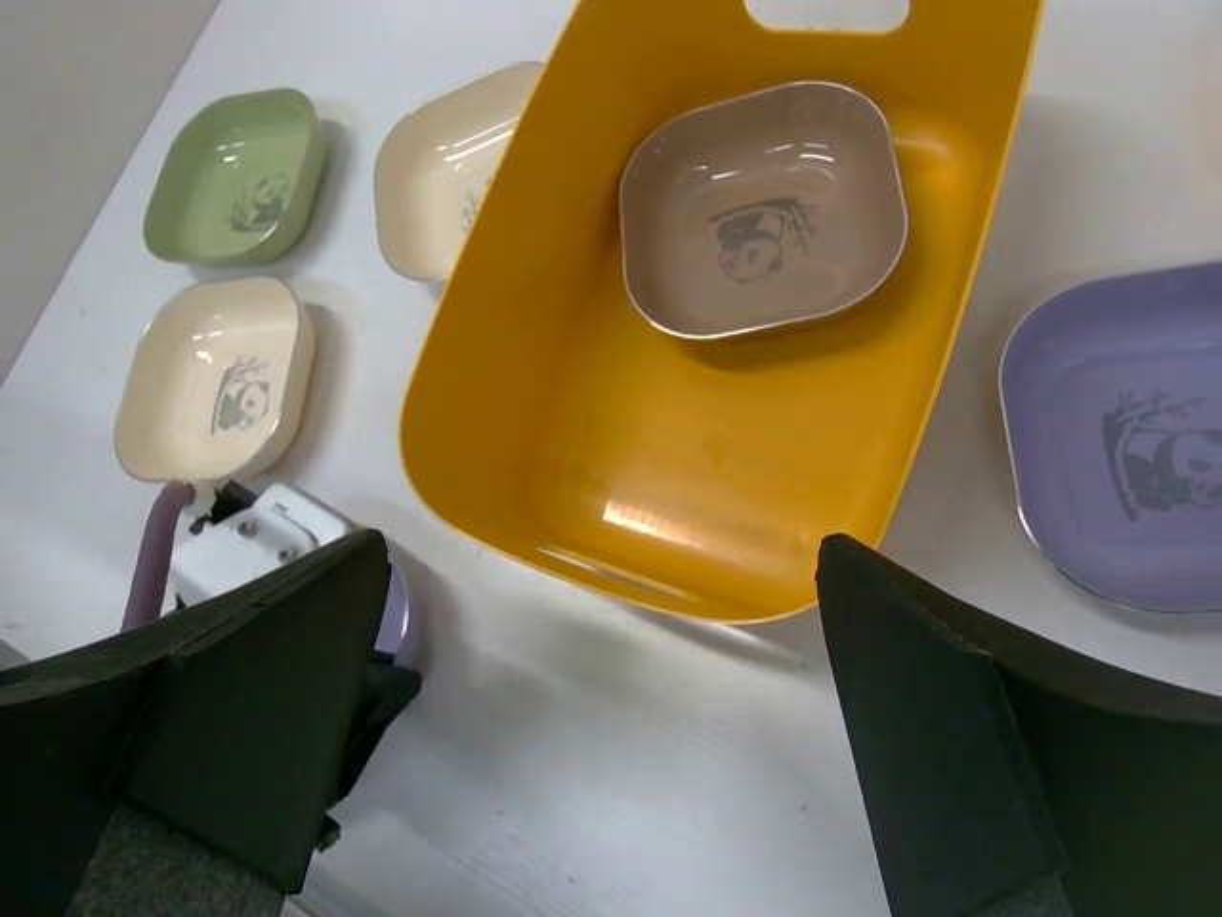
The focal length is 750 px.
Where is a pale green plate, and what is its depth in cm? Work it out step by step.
Location: (235, 190)
Endpoints: (213, 263), (263, 93)
Span in pixels = √((263 - 213)² + (263 - 93)²) = 177 px
Real span ≈ 13.5 cm
Distance = focal length · real span / span in pixels = 750 · 13.5 / 177 = 57.2 cm
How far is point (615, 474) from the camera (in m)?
0.403
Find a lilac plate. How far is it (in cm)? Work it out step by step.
Location: (1114, 367)
Endpoints: (1111, 279), (1111, 600)
Span in pixels = 600 - 279 = 321 px
Real span ≈ 13.7 cm
Distance = focal length · real span / span in pixels = 750 · 13.7 / 321 = 32.0 cm
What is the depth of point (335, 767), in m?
0.123
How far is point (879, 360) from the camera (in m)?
0.374
